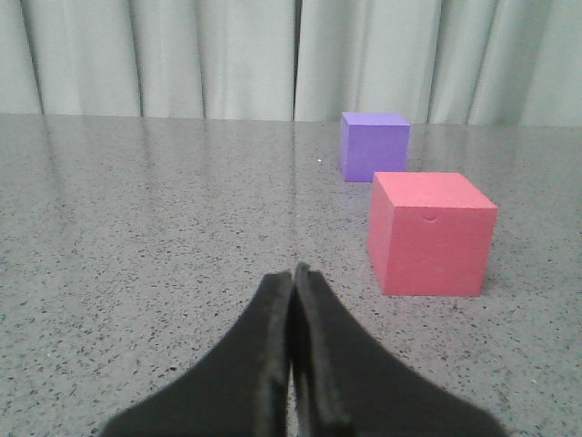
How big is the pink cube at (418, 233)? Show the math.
Actual size ~ 8.0 cm
Edge pixels: (368, 232), (491, 235)
Size in pixels = sqrt((491 - 368)**2 + (235 - 232)**2) = 123 px
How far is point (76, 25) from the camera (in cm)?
64.1
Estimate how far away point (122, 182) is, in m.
0.449
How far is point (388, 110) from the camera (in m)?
0.702
